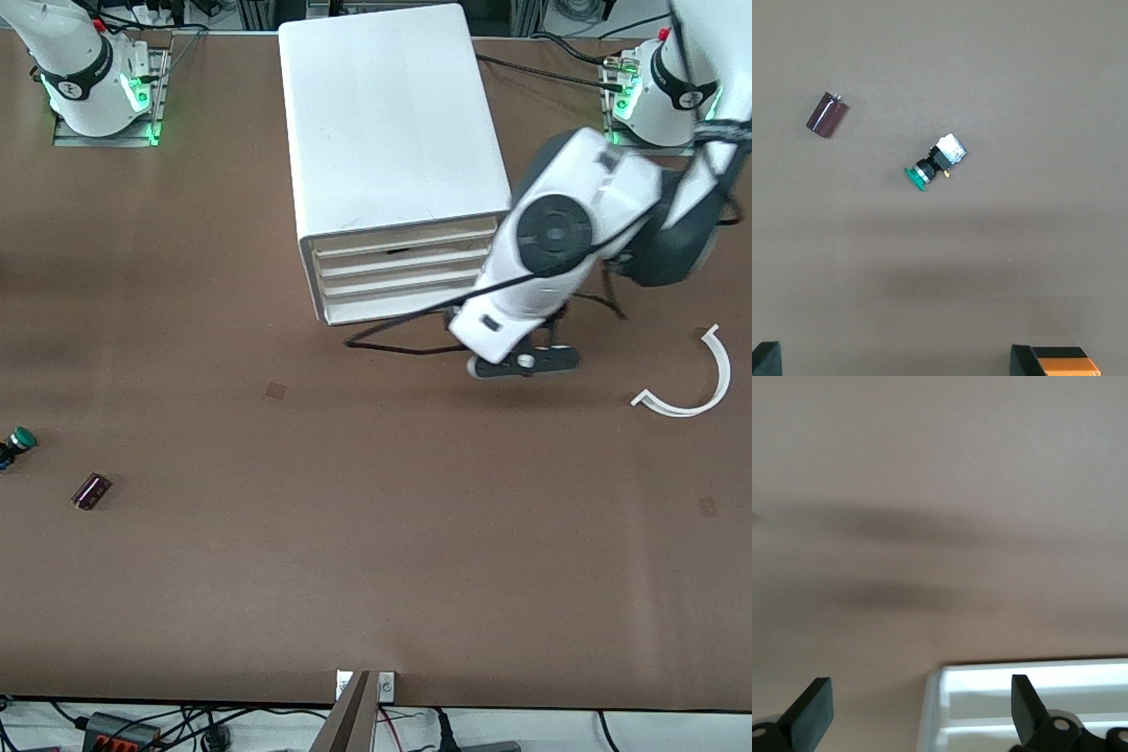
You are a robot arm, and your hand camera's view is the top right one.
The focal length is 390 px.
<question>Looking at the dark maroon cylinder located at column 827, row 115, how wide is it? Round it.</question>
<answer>Probably around 0.03 m.</answer>
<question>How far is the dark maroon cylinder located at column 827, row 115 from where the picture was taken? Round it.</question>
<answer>Estimated at 0.49 m.</answer>
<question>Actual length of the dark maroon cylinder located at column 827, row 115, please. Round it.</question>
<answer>Around 0.05 m long.</answer>
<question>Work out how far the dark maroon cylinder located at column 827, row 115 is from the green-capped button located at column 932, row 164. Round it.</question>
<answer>Just about 0.15 m.</answer>
